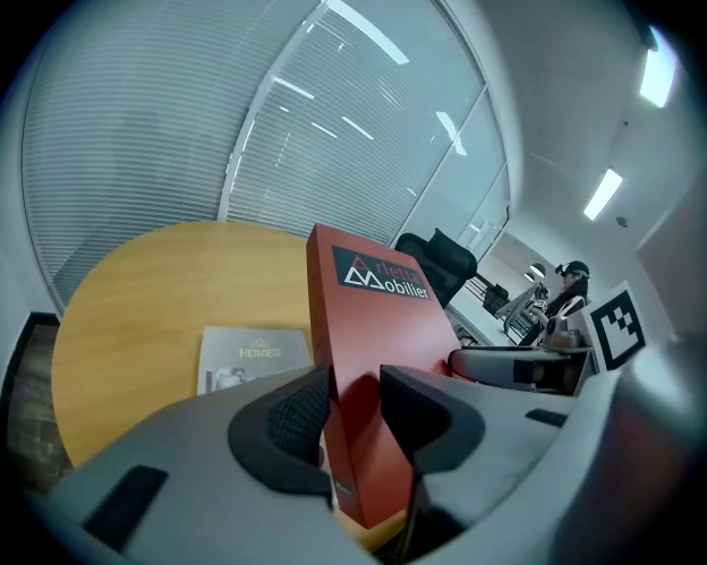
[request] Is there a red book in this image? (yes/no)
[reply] yes
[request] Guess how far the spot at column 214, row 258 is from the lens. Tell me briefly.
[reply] The camera is separated from the spot at column 214, row 258 by 416 mm.
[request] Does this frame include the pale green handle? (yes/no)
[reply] no
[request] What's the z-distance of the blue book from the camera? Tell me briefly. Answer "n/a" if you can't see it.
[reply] n/a
